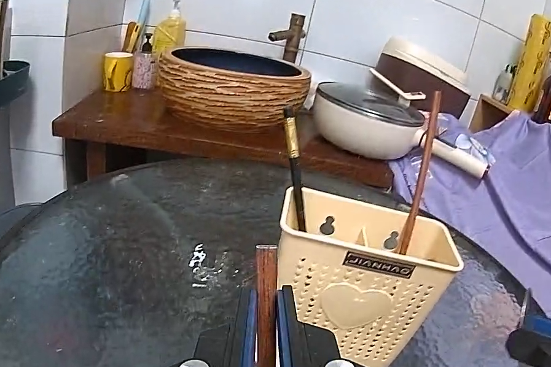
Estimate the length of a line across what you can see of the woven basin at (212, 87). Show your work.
Physical span ≈ 34.9 cm
Edges: (158, 78), (303, 102)
Span in pixels = √((303 - 158)² + (102 - 78)²) = 147 px
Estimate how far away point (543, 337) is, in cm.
15.1
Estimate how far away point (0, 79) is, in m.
0.577
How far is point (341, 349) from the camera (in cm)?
31.3
